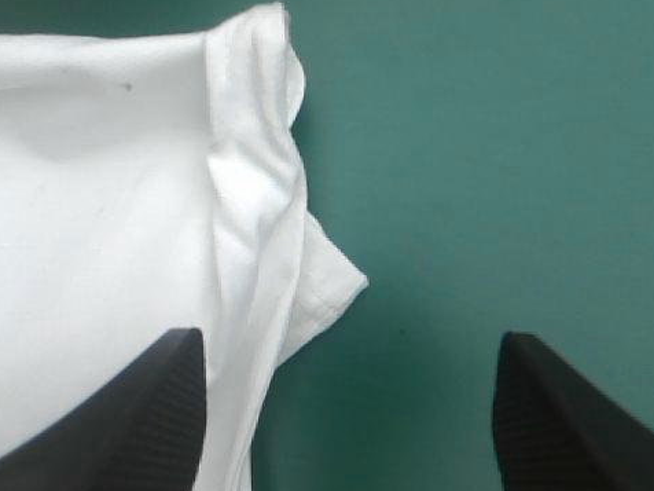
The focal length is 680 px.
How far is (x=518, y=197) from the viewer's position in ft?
0.79

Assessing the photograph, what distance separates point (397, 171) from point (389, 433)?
0.09 metres

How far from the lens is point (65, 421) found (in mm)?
89

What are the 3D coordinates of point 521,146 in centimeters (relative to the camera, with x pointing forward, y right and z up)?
(24.0, 7.0, 3.5)

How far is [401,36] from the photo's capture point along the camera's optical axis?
0.802ft

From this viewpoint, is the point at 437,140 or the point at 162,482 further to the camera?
the point at 437,140

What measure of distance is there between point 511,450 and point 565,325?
134 mm

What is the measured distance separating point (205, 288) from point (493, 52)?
0.13 m

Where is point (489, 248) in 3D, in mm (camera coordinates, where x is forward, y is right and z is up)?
(239, 57, -1)

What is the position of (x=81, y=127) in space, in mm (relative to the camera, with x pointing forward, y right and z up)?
(235, -84, 41)

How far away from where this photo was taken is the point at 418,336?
23.8 cm

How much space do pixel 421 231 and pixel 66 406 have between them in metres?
0.13

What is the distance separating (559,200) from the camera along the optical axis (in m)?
0.24

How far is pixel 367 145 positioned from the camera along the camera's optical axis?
0.24 m

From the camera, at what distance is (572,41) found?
0.793 feet

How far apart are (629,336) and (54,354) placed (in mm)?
193

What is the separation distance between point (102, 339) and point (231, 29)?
10.9 centimetres

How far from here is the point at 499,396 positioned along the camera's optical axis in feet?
0.39

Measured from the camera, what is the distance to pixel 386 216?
0.24 metres

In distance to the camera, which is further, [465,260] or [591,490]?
[465,260]
